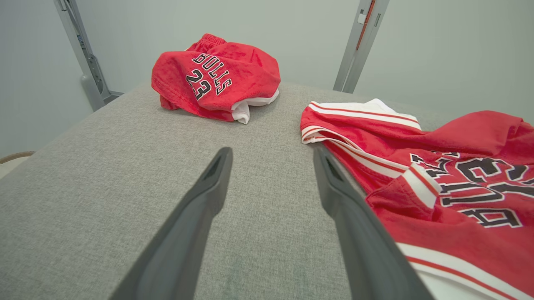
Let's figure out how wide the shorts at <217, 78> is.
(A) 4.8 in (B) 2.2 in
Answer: A
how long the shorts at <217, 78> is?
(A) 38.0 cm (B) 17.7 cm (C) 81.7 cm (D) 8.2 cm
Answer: B
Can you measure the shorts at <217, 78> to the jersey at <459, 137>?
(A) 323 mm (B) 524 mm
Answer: A
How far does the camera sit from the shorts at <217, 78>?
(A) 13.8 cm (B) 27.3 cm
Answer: B
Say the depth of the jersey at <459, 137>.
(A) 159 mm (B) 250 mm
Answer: B
